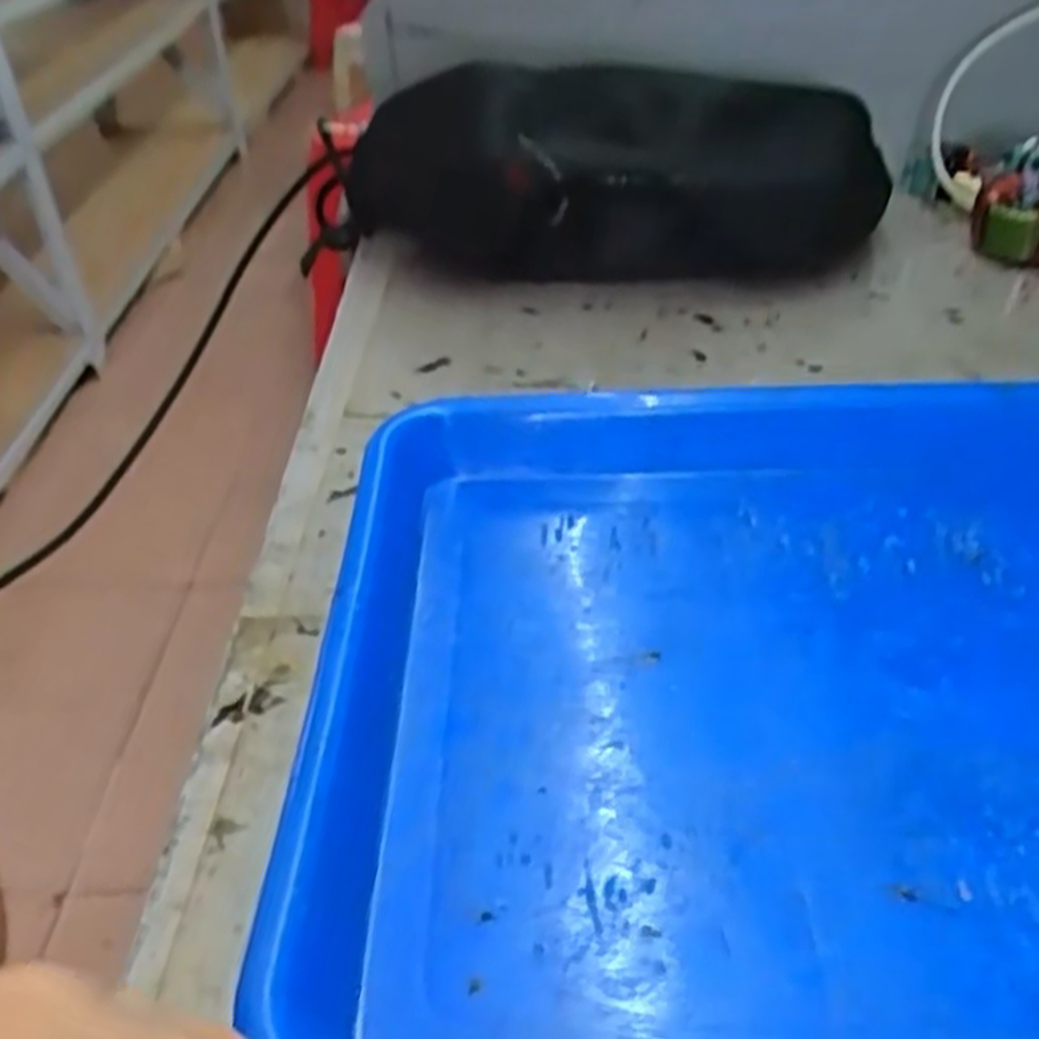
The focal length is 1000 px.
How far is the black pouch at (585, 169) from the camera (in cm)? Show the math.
Edge pixels: (347, 169), (892, 179)
True size ~ 29.0 cm
Size in pixels = sqrt((892 - 347)**2 + (179 - 169)**2) = 545 px
Distance = focal length * true size / size in pixels = 1000 * 29.0 / 545 = 53.2 cm
